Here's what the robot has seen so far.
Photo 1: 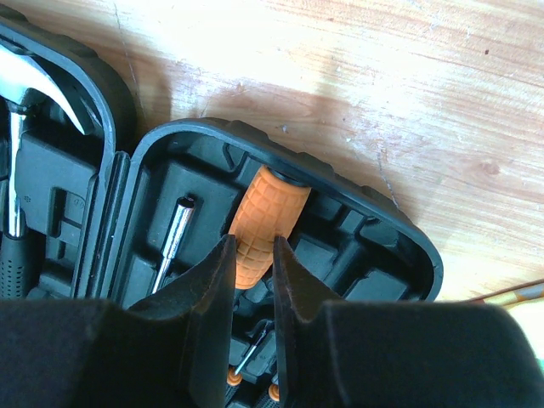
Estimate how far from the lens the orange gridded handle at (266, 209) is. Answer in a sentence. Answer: Relative to the camera, the orange gridded handle at (266, 209) sits at a depth of 0.143 m.
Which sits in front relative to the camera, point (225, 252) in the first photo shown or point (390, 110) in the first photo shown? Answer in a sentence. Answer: Comparing how far point (225, 252) in the first photo shown and point (390, 110) in the first photo shown are from the camera, the nearer is point (225, 252) in the first photo shown.
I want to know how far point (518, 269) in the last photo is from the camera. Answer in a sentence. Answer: Along the camera's viewing axis, point (518, 269) in the last photo is 0.167 m out.
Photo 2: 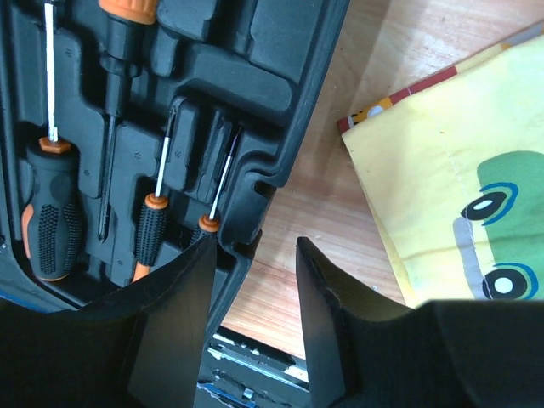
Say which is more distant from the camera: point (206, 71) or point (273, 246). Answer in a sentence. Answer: In terms of distance to the camera, between point (206, 71) and point (273, 246) the larger belongs to point (273, 246).
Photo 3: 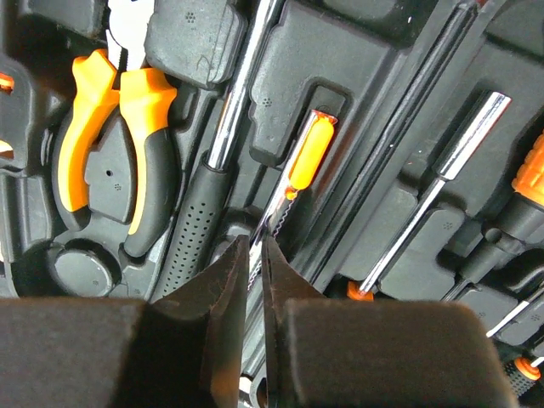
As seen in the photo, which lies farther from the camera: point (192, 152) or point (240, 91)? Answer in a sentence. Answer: Between point (192, 152) and point (240, 91), the one lying at greater depth is point (192, 152).
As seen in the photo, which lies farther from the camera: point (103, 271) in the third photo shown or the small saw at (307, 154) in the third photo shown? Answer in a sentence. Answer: From the camera's viewpoint, the farther of point (103, 271) in the third photo shown and the small saw at (307, 154) in the third photo shown is point (103, 271) in the third photo shown.
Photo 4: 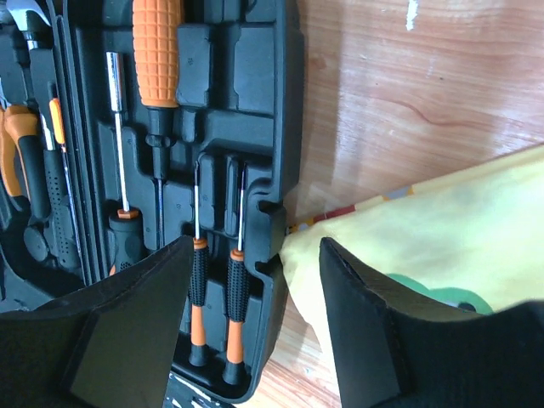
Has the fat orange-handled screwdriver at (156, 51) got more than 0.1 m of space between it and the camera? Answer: Yes.
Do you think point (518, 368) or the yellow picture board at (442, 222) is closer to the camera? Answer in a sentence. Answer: The nearer to the camera, of point (518, 368) and the yellow picture board at (442, 222), is point (518, 368).
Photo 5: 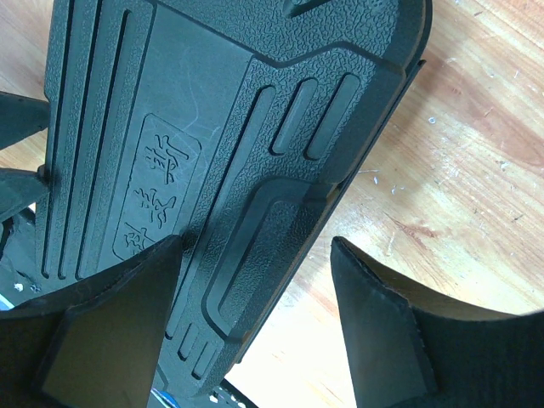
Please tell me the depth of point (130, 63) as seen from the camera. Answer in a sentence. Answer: The photo places point (130, 63) at a depth of 0.130 m.
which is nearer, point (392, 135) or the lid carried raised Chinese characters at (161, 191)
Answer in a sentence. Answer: Comparing point (392, 135) and the lid carried raised Chinese characters at (161, 191), the smaller distance from the camera belongs to the lid carried raised Chinese characters at (161, 191).
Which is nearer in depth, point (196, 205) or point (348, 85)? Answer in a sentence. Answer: In the depth comparison of point (196, 205) and point (348, 85), the closer one is point (348, 85).
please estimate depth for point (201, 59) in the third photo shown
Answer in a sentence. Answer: The camera sees point (201, 59) in the third photo shown at a depth of 0.119 m.
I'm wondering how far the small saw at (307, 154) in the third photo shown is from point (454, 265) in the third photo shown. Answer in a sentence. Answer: A string stretched from point (454, 265) in the third photo shown to the small saw at (307, 154) in the third photo shown would measure 0.085 m.
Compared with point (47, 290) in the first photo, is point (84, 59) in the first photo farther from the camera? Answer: No.
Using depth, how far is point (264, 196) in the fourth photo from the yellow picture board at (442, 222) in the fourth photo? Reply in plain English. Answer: Straight-line distance, point (264, 196) in the fourth photo to the yellow picture board at (442, 222) in the fourth photo: 0.079 m.
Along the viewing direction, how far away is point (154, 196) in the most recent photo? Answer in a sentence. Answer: By my estimate, point (154, 196) in the most recent photo is 0.148 m from the camera.
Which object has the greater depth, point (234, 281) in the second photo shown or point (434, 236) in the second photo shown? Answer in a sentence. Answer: As for point (234, 281) in the second photo shown and point (434, 236) in the second photo shown, the farther away is point (234, 281) in the second photo shown.
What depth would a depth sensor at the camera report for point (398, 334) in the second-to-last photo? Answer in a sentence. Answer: From where the picture was taken, point (398, 334) in the second-to-last photo is about 0.061 m away.
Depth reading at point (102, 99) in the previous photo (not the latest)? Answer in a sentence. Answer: Along the camera's viewing axis, point (102, 99) in the previous photo (not the latest) is 0.209 m out.
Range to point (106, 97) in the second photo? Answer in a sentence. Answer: From where the picture was taken, point (106, 97) in the second photo is about 0.149 m away.
